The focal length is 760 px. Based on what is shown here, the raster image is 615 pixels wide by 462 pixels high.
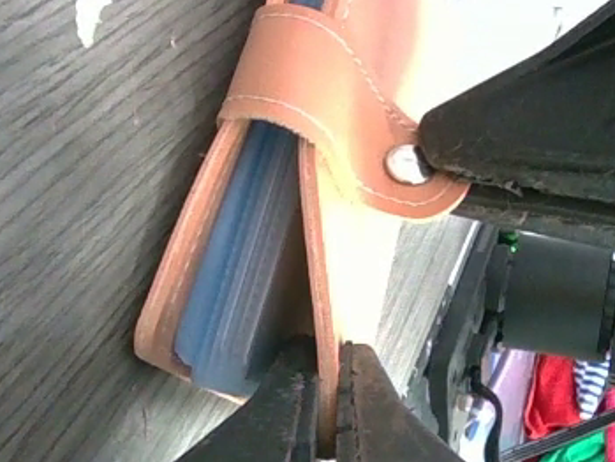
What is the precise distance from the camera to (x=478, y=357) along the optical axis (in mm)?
369

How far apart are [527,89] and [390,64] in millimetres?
30

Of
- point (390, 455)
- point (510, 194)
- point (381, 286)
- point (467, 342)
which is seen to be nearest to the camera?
point (390, 455)

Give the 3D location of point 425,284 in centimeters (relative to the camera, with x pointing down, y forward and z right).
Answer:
(2.2, 30.6, 4.8)

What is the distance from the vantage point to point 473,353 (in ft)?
1.195

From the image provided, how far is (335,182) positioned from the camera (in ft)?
0.438

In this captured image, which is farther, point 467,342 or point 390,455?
point 467,342

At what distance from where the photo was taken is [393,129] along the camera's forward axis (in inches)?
5.64

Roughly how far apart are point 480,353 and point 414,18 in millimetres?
238

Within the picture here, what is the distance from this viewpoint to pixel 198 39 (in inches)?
5.12

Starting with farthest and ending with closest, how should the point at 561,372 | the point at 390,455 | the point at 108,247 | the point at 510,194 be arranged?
the point at 561,372
the point at 510,194
the point at 108,247
the point at 390,455

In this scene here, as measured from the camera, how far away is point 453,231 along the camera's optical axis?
34.1cm

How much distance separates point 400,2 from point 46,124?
0.288 feet

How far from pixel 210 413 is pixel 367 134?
6.2cm

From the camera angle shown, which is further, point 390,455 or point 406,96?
point 406,96

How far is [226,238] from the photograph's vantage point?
0.410 ft

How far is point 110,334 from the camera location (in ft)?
0.385

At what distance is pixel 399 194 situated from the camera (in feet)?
0.460

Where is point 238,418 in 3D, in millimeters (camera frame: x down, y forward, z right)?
(25, 100, -9)

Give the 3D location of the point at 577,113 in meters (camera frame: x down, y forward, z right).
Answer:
(-0.020, 0.131, 0.047)

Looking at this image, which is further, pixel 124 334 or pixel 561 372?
pixel 561 372
